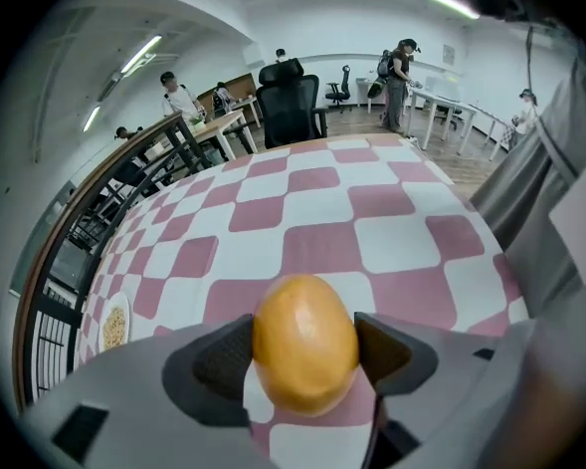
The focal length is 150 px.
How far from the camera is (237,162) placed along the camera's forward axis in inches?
14.00

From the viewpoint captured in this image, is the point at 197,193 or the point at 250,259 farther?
the point at 197,193

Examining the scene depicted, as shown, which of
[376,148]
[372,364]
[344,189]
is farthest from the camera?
[376,148]

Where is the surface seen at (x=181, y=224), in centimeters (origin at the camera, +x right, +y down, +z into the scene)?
(-21.5, -2.1, 25.5)

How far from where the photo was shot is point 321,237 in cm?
17.1

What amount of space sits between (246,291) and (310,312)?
0.338ft

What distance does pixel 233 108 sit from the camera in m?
2.947

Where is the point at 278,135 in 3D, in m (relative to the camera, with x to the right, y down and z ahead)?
(-0.133, -0.833, 1.145)

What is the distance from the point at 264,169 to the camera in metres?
0.296

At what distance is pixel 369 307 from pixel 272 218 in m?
0.158

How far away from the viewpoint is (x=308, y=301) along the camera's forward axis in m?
0.074

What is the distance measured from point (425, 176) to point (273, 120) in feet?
4.156

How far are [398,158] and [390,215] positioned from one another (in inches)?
6.51

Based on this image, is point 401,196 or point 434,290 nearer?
point 434,290

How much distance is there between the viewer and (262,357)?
2.60 inches

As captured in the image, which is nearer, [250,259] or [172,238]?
[250,259]

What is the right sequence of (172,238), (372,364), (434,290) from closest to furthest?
1. (372,364)
2. (434,290)
3. (172,238)

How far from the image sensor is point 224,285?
160 millimetres

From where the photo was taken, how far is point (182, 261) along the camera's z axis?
0.198 metres

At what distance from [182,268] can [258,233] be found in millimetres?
126

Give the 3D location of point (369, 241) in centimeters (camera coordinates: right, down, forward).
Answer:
(8.5, 0.7, 15.4)

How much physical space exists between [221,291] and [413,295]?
0.201 meters

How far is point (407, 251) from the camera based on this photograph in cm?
13.6
